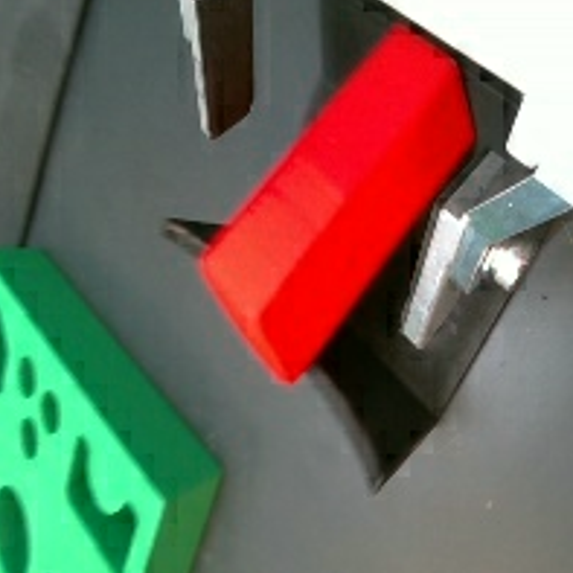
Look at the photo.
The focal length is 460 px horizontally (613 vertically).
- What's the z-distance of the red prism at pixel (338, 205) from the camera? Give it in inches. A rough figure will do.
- 6 in
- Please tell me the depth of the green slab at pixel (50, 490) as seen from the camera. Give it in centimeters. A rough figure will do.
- 30 cm
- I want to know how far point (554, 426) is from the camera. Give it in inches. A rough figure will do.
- 7 in
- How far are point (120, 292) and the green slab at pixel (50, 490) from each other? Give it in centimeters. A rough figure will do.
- 11 cm
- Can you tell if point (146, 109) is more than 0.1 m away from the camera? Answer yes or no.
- Yes
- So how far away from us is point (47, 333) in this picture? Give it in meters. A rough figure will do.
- 0.30 m
